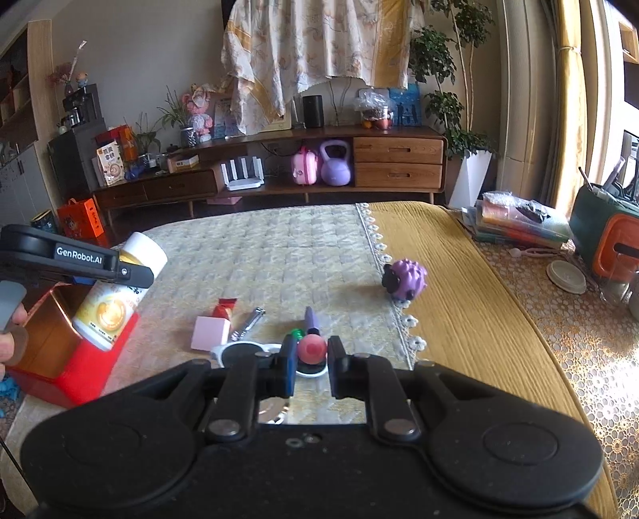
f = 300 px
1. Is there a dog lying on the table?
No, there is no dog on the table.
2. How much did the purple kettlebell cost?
Can't tell from the photo
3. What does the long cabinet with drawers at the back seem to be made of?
Wood
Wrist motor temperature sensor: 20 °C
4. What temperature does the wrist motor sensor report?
20 °C
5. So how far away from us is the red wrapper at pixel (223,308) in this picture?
36 cm
